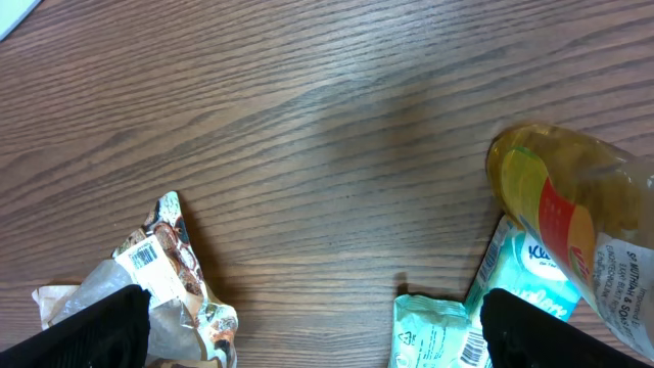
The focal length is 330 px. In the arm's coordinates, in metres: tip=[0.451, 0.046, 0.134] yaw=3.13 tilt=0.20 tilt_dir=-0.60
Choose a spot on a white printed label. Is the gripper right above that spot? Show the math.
White printed label: pixel (623, 275)
Spot straight below the gripper: (360, 171)
Gap right in the picture ≈ 0.081 m
Gap up in the picture ≈ 0.011 m (measured parallel to the ground, though from here the point appears below the landing spot)
Picture right, in the arm's axes = (cos(yaw), sin(yaw)) = (cos(3.13), sin(3.13)) = (-1.000, 0.012)
Picture up, in the arm's axes = (-sin(yaw), cos(yaw)) = (-0.012, -1.000)
Move = gap right × picture right + gap up × picture up = 0.081 × (-1.000, 0.012) + 0.011 × (-0.012, -1.000) = (-0.081, -0.010) m
Target = tip + move = (0.451, 0.046) + (-0.081, -0.010) = (0.370, 0.036) m
Length of the move = √((-0.081)² + (-0.010)²) = 0.082 m
Lined up (within 0.02 m)? 0.082 ≥ 0.02, so no
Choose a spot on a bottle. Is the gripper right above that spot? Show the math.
Bottle: pixel (570, 184)
Spot straight below the gripper: (360, 171)
Gap right in the picture ≈ 0.085 m
Gap up in the picture ≈ 0.024 m (measured parallel to the ground, though from here the point appears below the landing spot)
Picture right, in the arm's axes = (cos(yaw), sin(yaw)) = (cos(3.13), sin(3.13)) = (-1.000, 0.012)
Picture up, in the arm's axes = (-sin(yaw), cos(yaw)) = (-0.012, -1.000)
Move = gap right × picture right + gap up × picture up = 0.085 × (-1.000, 0.012) + 0.024 × (-0.012, -1.000) = (-0.085, -0.023) m
Target = tip + move = (0.451, 0.046) + (-0.085, -0.023) = (0.366, 0.023) m
Length of the move = √((-0.085)² + (-0.023)²) = 0.088 m
Lined up (within 0.02 m)? 0.088 ≥ 0.02, so no
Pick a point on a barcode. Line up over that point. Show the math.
Barcode: pixel (141, 259)
Spot straight below the gripper: (360, 171)
Gap right in the picture ≈ -0.150 m
Gap up in the picture ≈ -0.063 m
Picture right, in the arm's axes = (cos(yaw), sin(yaw)) = (cos(3.13), sin(3.13)) = (-1.000, 0.012)
Picture up, in the arm's axes = (-sin(yaw), cos(yaw)) = (-0.012, -1.000)
Move = gap right × picture right + gap up × picture up = -0.150 × (-1.000, 0.012) + (-0.063) × (-0.012, -1.000) = (0.151, 0.061) m
Target = tip + move = (0.451, 0.046) + (0.151, 0.061) = (0.602, 0.107) m
Length of the move = √(0.151² + 0.061²) = 0.163 m
Lined up to begin with (within 0.02 m)? 0.163 ≥ 0.02, so no
